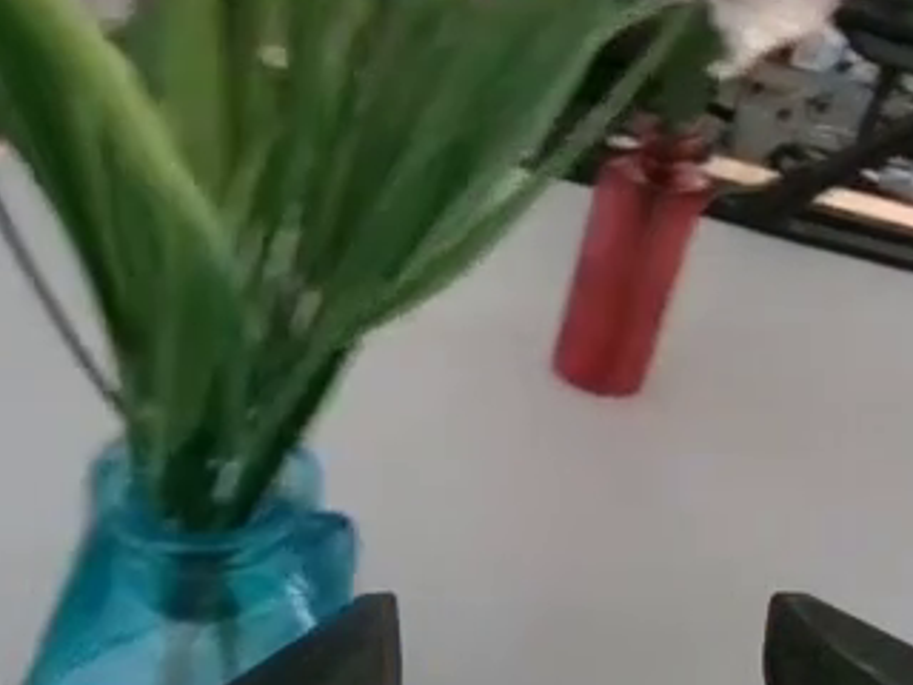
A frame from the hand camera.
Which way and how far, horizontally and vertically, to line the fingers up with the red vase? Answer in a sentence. To point right at the red vase, I need to shift 0.058 m right and 0.036 m up.
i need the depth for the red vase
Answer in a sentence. The image puts the red vase at a depth of 0.421 m.
